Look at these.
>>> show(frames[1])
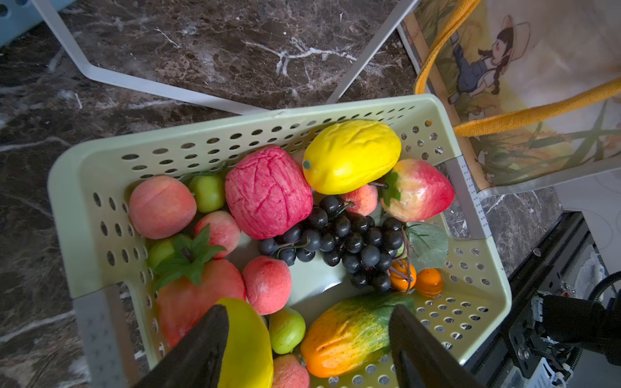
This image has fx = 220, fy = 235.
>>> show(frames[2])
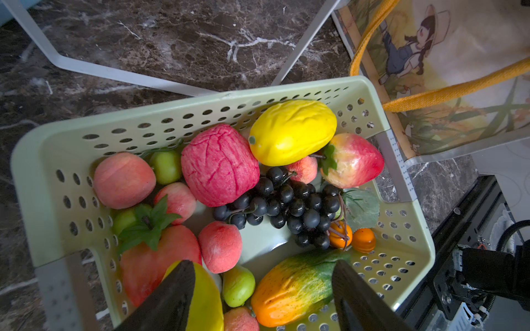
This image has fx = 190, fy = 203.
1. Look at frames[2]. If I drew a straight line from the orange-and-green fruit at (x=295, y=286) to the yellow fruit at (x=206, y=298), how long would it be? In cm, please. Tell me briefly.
Somewhere around 9.8cm.
